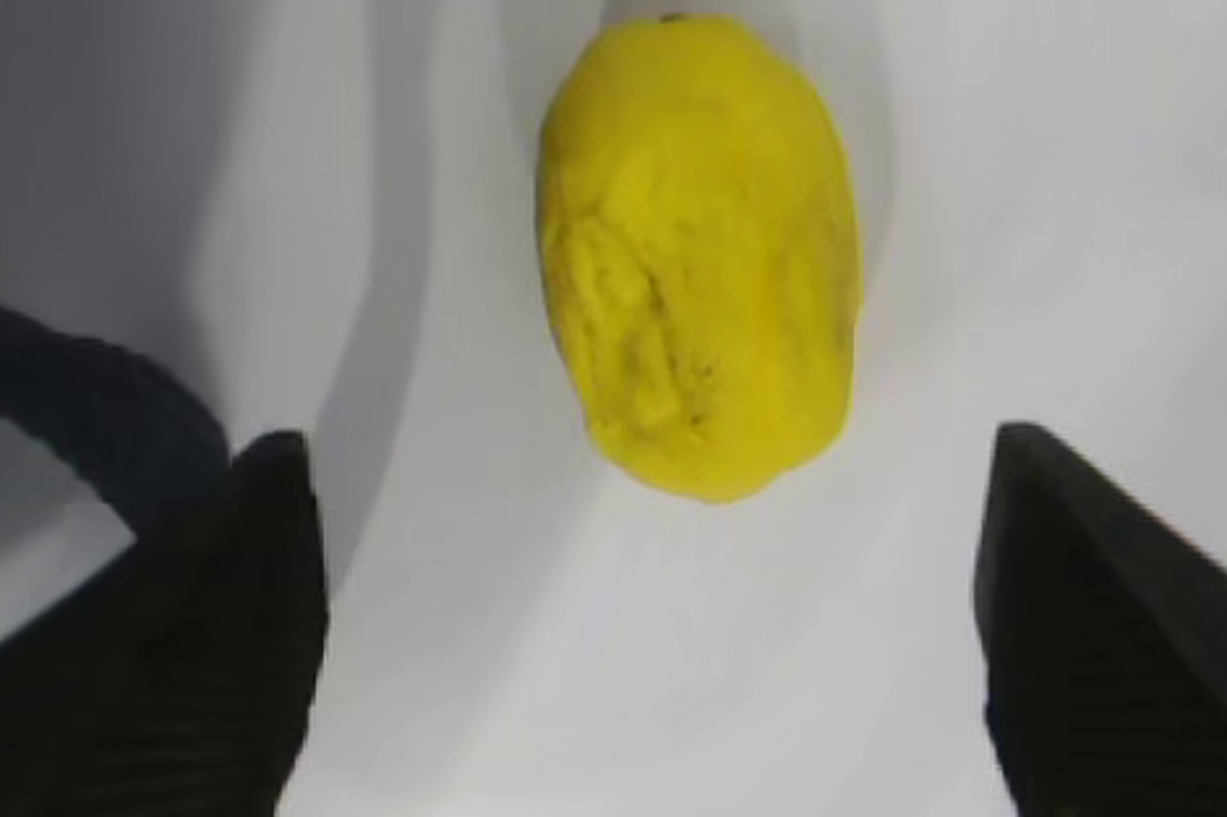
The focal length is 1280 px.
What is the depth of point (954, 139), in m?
0.210
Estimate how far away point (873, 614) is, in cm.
22.2
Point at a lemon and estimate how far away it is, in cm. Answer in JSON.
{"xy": [700, 257], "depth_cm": 17.4}
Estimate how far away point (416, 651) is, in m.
0.229
